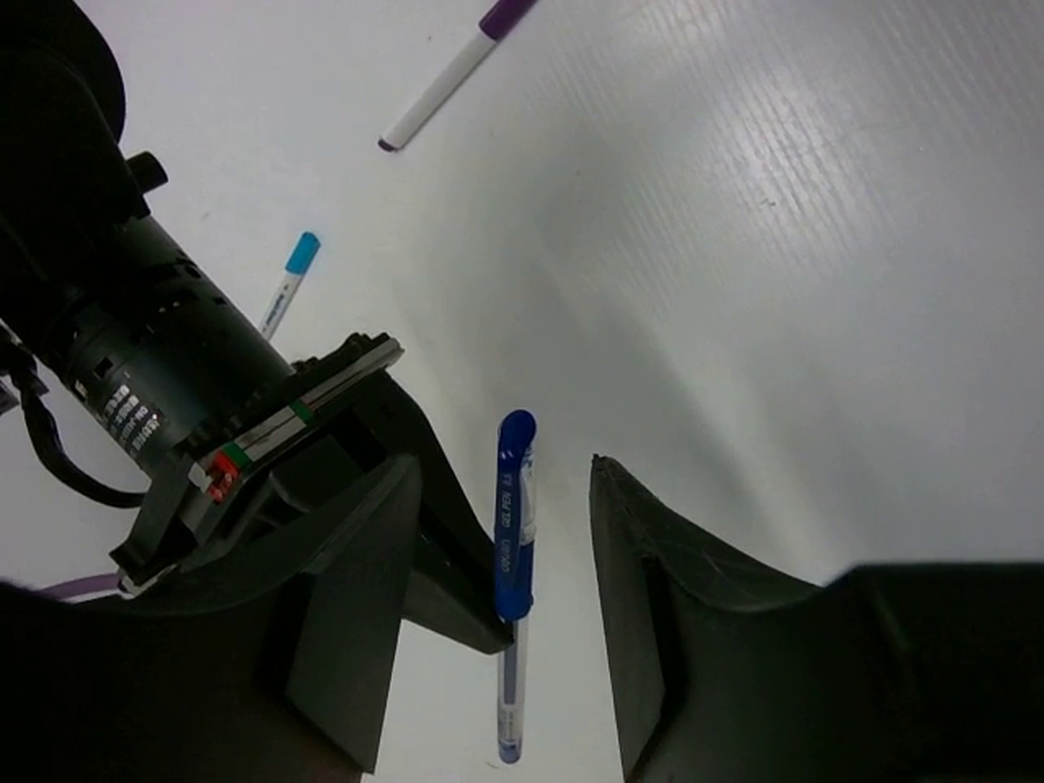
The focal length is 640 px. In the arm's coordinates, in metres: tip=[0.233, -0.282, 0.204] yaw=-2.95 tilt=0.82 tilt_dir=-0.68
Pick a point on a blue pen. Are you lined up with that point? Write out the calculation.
Blue pen: pixel (516, 521)
Spot straight below the gripper: (499, 471)
Offset right in the image ≈ 0.003 m
Offset up in the image ≈ -0.013 m
Image right, in the arm's axes = (cos(yaw), sin(yaw)) = (cos(-2.95), sin(-2.95)) = (-0.982, -0.190)
Image up, in the arm's axes = (-sin(yaw), cos(yaw)) = (0.190, -0.982)
Move = offset right * image right + offset up * image up = 0.003 * (-0.982, -0.190) + (-0.013) * (0.190, -0.982) = (-0.005, 0.012) m
Goal = tip + move = (0.233, -0.282) + (-0.005, 0.012) = (0.228, -0.270) m
Length of the move = sqrt((-0.005)^2 + 0.012^2) = 0.013 m
Lined up (within 0.02 m)? 0.013 < 0.02, so yes
